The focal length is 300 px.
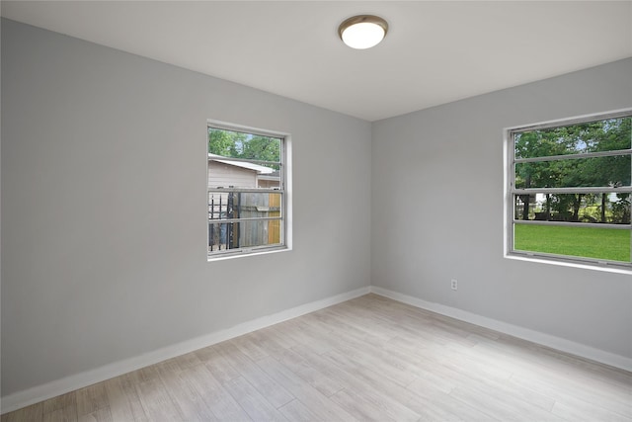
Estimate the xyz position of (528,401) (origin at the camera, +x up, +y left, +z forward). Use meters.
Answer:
(-1.35, -1.51, 2.09)

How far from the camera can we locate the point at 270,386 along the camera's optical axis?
228cm

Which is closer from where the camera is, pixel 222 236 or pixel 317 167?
pixel 222 236

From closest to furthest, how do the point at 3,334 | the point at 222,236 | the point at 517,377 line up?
the point at 3,334 < the point at 517,377 < the point at 222,236

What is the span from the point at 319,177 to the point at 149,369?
2691 mm

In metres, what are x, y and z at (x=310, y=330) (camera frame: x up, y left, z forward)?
(-1.32, 0.06, 3.26)

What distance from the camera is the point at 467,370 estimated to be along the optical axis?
248 centimetres

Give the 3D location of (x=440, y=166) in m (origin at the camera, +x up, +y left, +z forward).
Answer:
(0.56, -1.59, 3.75)

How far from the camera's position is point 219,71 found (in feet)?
9.30

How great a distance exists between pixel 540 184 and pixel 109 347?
4.34 m

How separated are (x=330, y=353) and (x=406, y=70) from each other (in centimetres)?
275

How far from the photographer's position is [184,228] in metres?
2.78

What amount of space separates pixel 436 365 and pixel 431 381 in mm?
279

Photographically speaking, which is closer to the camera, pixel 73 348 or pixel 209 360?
pixel 73 348

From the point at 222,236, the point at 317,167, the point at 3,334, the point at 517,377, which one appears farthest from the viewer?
the point at 317,167

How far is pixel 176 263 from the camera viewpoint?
2.73m

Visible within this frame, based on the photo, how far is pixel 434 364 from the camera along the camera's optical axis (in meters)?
2.58

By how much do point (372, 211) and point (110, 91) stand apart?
3.50 m

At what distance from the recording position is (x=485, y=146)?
3.35 metres

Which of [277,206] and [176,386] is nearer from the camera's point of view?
[176,386]

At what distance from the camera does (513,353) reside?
109 inches

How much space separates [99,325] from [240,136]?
7.09 ft

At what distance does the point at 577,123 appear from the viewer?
2869mm
